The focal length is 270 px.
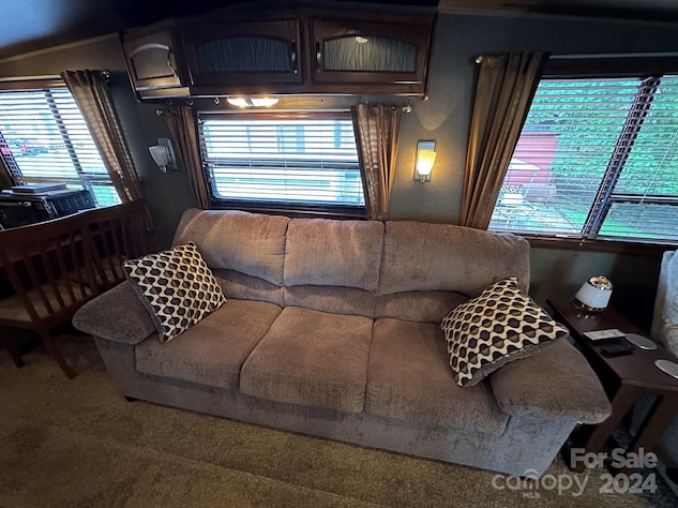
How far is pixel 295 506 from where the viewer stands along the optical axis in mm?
1222

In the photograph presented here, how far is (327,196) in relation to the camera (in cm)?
221

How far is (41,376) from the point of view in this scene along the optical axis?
184 cm

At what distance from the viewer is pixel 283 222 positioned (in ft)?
6.21

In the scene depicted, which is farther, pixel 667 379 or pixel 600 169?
pixel 600 169

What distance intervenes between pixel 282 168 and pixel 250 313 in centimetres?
119

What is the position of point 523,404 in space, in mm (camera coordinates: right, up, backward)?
(752, -615, -1091)

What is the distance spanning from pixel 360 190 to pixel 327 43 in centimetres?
97

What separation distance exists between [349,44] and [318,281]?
136cm

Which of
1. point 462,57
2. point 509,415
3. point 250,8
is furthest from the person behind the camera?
point 462,57

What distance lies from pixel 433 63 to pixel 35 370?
342cm

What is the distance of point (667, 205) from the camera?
68.1 inches

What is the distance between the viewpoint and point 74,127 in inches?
97.7

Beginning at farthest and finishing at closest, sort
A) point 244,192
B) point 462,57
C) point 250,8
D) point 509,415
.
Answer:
1. point 244,192
2. point 462,57
3. point 250,8
4. point 509,415

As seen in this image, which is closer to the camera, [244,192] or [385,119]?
[385,119]

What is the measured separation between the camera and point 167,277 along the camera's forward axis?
1561mm

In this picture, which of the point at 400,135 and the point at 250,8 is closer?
the point at 250,8

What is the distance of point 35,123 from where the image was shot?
2.56 m

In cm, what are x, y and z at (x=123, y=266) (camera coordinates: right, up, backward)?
(-119, -7, -147)

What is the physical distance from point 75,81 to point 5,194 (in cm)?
114

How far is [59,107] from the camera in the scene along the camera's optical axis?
244 centimetres

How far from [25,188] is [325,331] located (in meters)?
2.86

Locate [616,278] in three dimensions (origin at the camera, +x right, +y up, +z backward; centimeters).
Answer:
(200, -17, -192)
